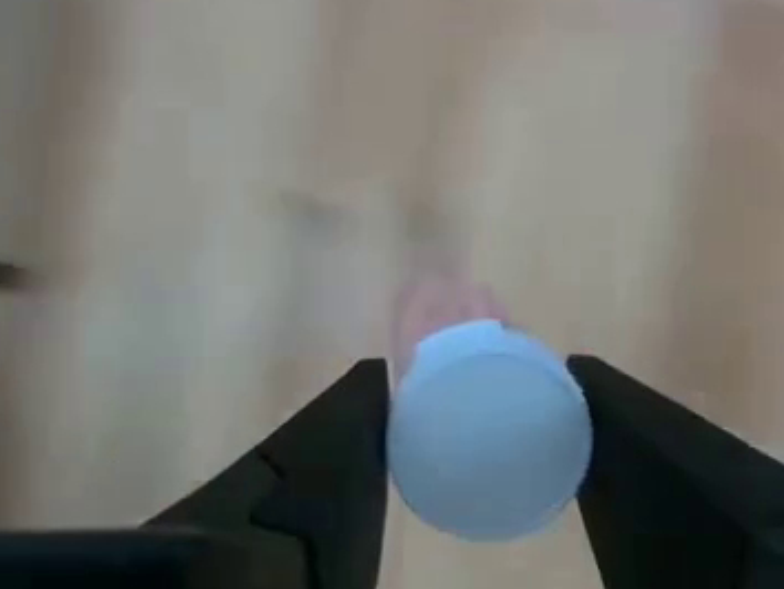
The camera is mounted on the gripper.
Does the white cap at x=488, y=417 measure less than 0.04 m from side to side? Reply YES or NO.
YES
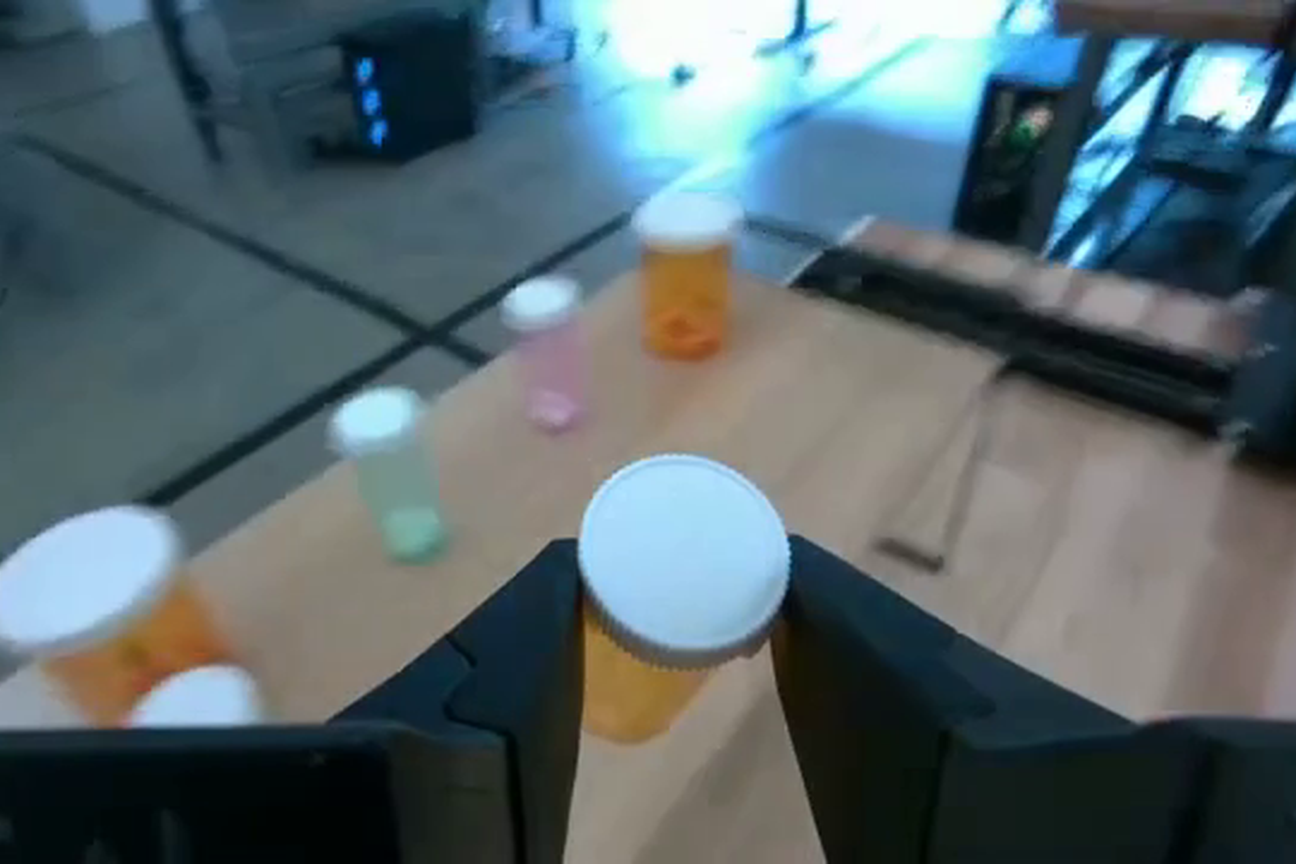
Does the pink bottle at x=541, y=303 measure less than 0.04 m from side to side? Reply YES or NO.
YES
